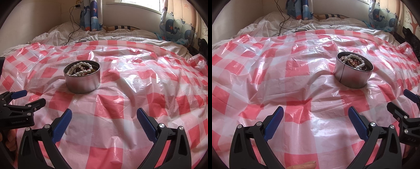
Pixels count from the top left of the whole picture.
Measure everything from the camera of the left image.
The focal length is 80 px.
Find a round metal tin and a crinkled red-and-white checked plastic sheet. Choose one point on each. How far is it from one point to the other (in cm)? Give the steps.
Round metal tin: pixel (82, 83), depth ≈ 17.3 cm
Crinkled red-and-white checked plastic sheet: pixel (143, 83), depth ≈ 18.0 cm
Gap across the image ≈ 14.4 cm
Depth gap = 18.0 - 17.3 = 0.7 cm
Straight-line distance = sqrt(gap across the image^2 + depth gap^2) = sqrt(14.4^2 + 0.7^2) = 14.4 cm
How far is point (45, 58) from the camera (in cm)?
31.7
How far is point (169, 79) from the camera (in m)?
0.185
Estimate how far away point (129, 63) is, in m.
0.287
